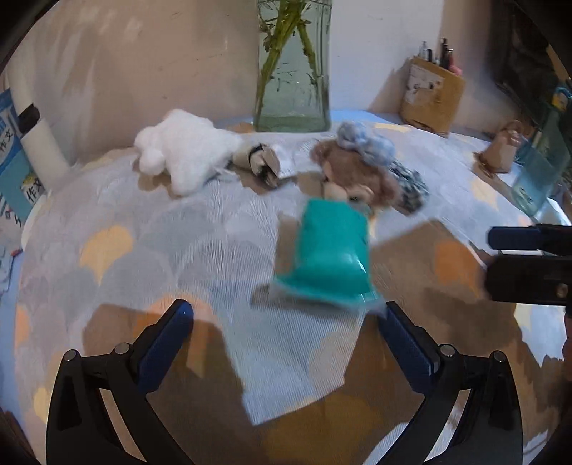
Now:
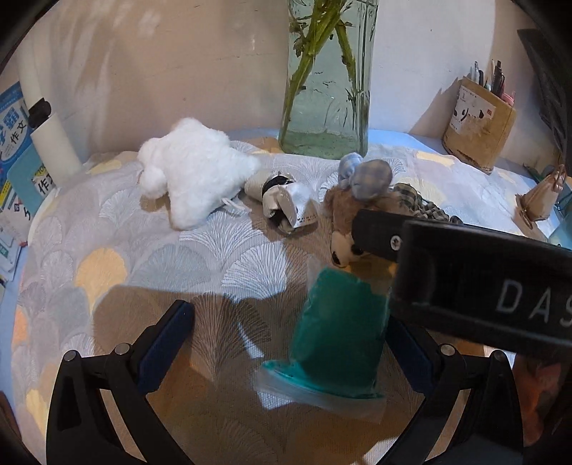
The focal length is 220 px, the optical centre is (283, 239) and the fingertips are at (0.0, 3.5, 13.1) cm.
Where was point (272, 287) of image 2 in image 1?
[268, 229]
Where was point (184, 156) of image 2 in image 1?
[181, 135]
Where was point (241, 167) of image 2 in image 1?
[228, 142]
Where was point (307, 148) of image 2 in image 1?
[279, 128]
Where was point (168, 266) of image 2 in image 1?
[172, 227]
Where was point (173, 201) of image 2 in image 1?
[173, 173]
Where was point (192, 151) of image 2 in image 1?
[187, 131]
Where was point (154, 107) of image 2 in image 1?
[137, 106]
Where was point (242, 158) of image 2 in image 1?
[228, 136]
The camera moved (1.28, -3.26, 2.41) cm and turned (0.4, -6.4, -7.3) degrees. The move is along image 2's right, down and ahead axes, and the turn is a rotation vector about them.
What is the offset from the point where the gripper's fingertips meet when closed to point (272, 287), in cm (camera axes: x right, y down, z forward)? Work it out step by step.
Same point in image 1: (268, 229)
Lens distortion: small
With the camera's turn undone = (268, 229) rotated by (-0.4, 6.4, 7.3) degrees = (294, 230)
Shift in y = 230 - 287 = -57 px
Pixels from centre = 230 - 239 = -9 px
Depth = (focal length · move down - pixels from centre · move ahead) / shift = (220 · (-3.26) - (-9) · 2.41) / (-57) = (-717.2 - (-21.69)) / (-57) = -695.51 / (-57) = 12.2 cm
Right of the camera = (x - centre x) · depth / focal length = (272 - 283) · 12.2 / 220 = -0.6 cm
Down from the camera = (y - centre y) · depth / focal length = (287 - 239) · 12.2 / 220 = 2.7 cm
From the fingertips = (right, down, depth) - fingertips = (-0.6, 2.7, 12.2) - (0.0, 3.5, 13.1) = (-0.6, -0.8, -0.9) cm
Between the fingers? yes
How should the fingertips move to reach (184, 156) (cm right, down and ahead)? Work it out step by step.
Same point in image 1: (181, 135)
Lens distortion: too large to triangulate
Depth by eye ≈ 13.2 cm
Right of the camera ≈ -6.8 cm
Down from the camera ≈ -5.7 cm
From the fingertips = (right, down, depth) - fingertips = (-6.8, -5.7, 13.2) - (0.0, 3.5, 13.1) = (-6.8, -9.2, 0.1) cm
Between the fingers? no
